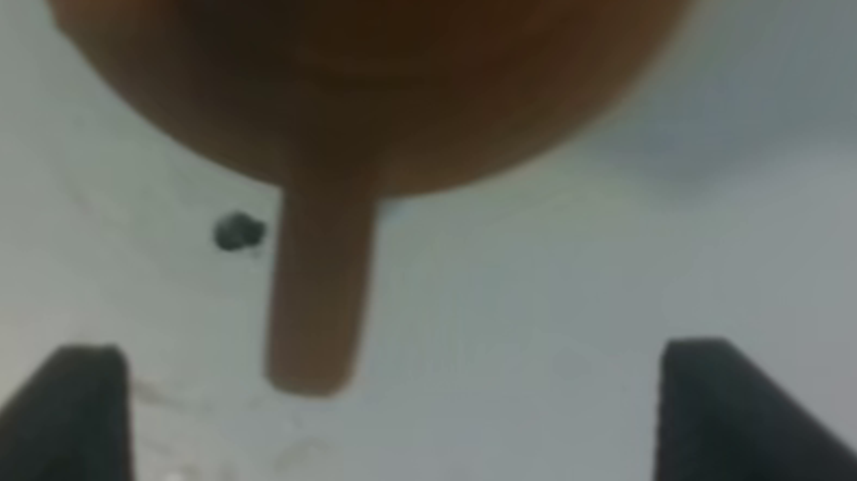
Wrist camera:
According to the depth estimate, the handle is 21 cm from the camera.
